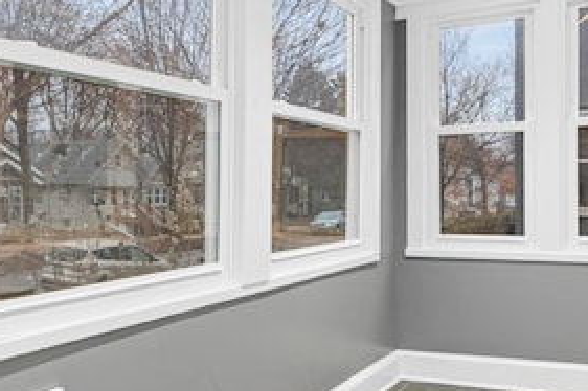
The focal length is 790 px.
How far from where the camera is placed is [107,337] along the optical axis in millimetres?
2272

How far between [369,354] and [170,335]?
214cm

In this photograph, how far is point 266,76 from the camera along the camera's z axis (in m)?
3.17

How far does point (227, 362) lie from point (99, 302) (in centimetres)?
81

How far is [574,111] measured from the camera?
473 centimetres

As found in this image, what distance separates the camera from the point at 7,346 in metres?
1.85

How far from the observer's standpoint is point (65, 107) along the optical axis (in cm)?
216

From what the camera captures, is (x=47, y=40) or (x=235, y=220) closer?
(x=47, y=40)

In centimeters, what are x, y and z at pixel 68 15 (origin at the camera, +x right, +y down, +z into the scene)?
(-64, -51, 216)

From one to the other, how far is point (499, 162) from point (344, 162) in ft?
3.59

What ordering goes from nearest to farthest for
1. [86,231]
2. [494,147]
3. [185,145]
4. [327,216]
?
[86,231] < [185,145] < [327,216] < [494,147]

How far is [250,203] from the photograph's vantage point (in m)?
3.06

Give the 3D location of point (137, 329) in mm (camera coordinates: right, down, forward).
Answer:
(-489, 417, 2413)

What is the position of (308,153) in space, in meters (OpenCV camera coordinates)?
(0.06, -0.20, 3.83)

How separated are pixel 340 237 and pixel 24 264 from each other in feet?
8.11

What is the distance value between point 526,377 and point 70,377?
3.34 metres

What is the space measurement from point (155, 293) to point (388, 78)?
8.69 feet

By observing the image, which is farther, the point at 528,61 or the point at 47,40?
the point at 528,61

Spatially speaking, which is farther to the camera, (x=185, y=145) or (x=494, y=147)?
(x=494, y=147)

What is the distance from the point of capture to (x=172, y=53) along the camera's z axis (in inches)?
105

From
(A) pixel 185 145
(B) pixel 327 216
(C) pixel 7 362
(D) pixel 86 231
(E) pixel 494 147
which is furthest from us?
(E) pixel 494 147

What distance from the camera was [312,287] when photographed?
12.3 ft

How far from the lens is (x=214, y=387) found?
9.46ft
